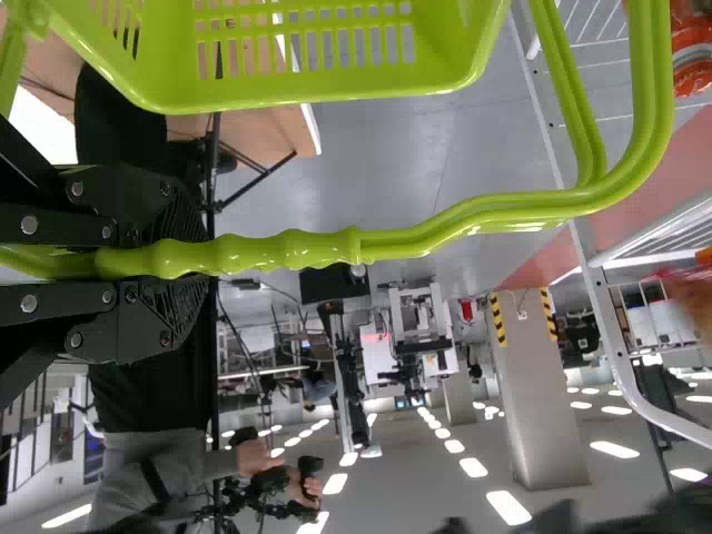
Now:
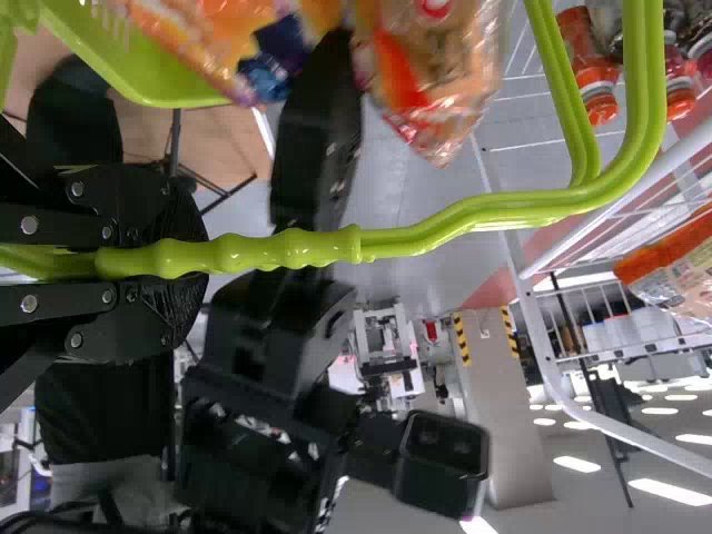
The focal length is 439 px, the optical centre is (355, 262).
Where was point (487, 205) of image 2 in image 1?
moved
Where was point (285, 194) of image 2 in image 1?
moved
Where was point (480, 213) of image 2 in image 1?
moved
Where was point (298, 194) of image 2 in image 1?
moved
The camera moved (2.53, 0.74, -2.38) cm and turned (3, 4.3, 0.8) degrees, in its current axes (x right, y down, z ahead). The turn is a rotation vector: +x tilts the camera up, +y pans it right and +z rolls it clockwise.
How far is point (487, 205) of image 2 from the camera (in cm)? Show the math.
In image 1: it moved, so can't triangulate
Depth: about 16.7 cm
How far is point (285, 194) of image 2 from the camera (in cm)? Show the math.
In image 1: it moved, so can't triangulate
Depth: about 19.8 cm
